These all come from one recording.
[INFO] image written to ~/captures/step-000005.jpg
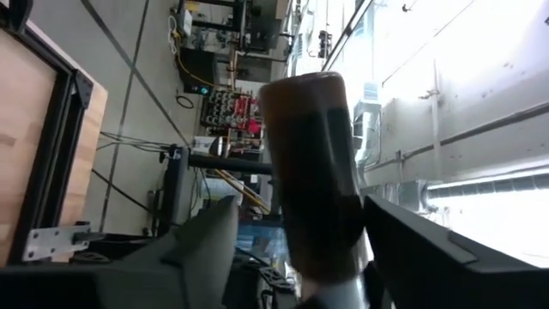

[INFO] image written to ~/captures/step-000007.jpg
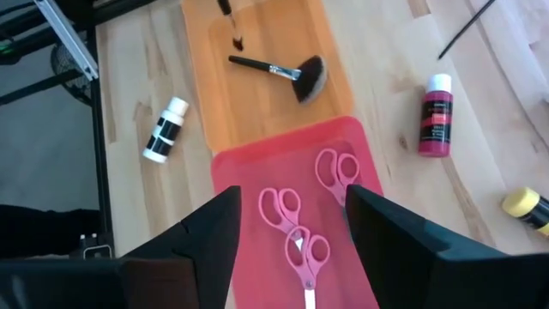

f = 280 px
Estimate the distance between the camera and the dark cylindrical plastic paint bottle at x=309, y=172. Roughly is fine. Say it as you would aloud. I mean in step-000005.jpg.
Nine centimetres
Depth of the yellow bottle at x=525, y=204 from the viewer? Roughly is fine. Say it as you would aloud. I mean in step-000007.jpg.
Twenty-nine centimetres
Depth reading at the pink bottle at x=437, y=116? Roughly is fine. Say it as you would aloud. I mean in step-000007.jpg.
Thirty-three centimetres
